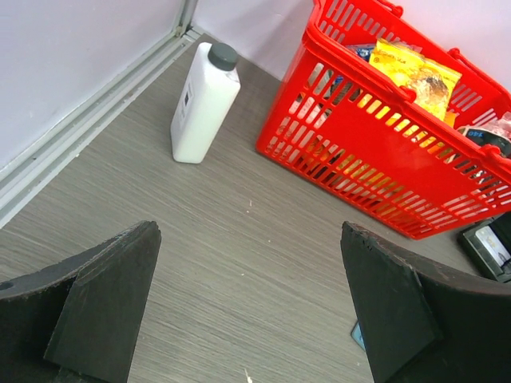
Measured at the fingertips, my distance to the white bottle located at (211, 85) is 0.261 meters.
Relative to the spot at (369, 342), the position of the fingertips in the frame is higher.
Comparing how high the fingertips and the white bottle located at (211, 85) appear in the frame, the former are lower.
